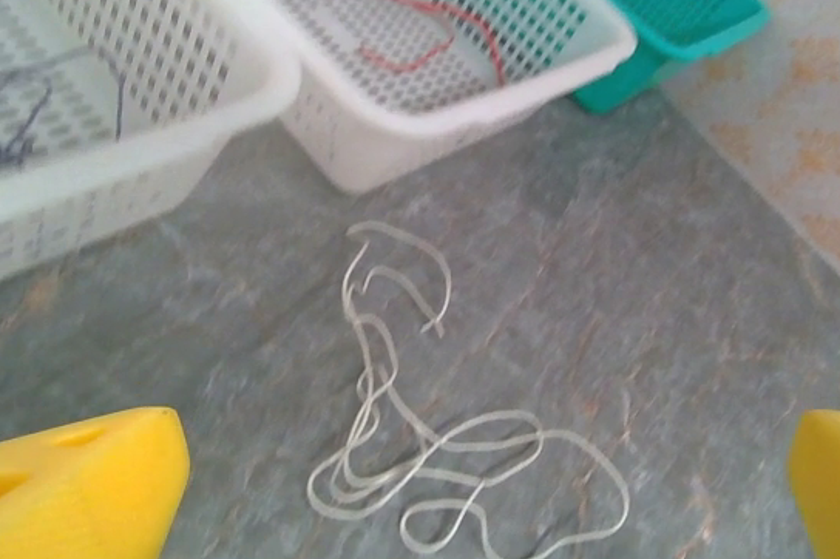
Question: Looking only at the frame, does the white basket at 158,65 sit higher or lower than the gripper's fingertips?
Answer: Higher.

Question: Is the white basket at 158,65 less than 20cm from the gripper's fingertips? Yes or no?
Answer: No.

